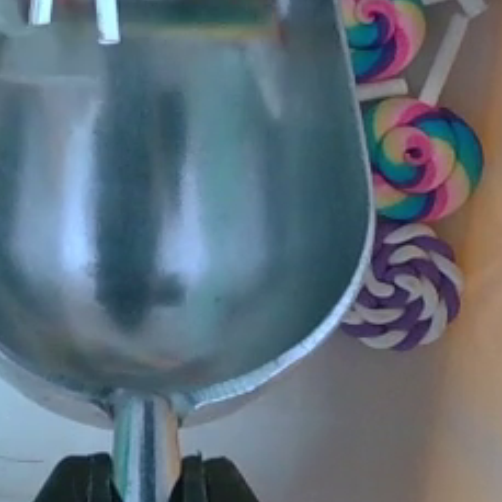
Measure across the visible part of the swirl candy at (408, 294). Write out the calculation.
Real span ~ 2.4 cm
Edges: (388, 348), (433, 232)
Span in pixels = sqrt((433 - 388)**2 + (348 - 232)**2) = 124 px
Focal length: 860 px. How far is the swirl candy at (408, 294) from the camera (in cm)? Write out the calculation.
Distance = focal length * real span / span in pixels = 860 * 2.4 / 124 = 16.6 cm
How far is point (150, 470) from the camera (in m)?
0.09
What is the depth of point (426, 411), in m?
0.17
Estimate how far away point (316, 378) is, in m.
0.17
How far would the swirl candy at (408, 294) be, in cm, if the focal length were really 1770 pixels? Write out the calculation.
Distance = focal length * real span / span in pixels = 1770 * 2.4 / 124 = 34.3 cm
